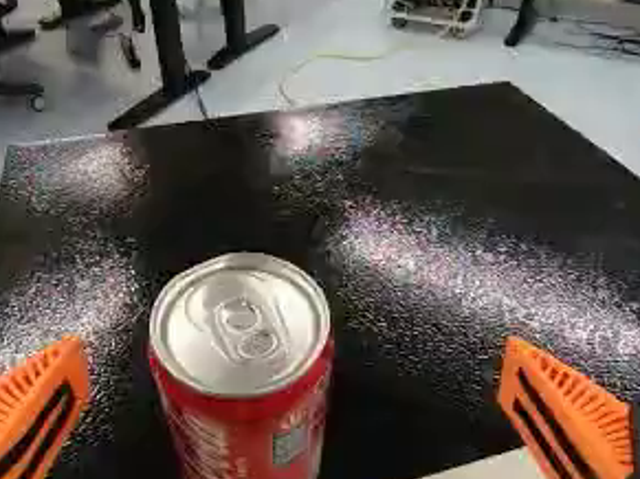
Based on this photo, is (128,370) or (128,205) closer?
(128,370)

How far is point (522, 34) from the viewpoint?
2832 millimetres

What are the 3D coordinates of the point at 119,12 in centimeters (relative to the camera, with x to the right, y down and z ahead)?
(-114.1, -129.6, 292.1)

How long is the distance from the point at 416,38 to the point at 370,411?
2.833 m

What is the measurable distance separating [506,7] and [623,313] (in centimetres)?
337.2

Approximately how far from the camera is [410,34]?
2.846 m

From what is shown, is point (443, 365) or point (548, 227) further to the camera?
point (548, 227)

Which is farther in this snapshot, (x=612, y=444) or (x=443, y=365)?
(x=443, y=365)

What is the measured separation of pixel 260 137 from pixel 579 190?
254 mm

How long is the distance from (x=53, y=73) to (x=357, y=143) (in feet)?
7.592

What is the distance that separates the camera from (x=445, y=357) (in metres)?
0.289

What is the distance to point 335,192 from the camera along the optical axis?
39.4cm

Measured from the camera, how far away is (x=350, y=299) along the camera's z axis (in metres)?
0.316

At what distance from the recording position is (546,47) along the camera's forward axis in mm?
2828

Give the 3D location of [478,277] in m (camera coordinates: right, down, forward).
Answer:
(0.098, 0.024, 0.334)

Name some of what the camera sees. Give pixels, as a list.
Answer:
- red drink can (245, 405)

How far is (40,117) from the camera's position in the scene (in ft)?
6.512

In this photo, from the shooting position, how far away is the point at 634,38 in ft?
9.757
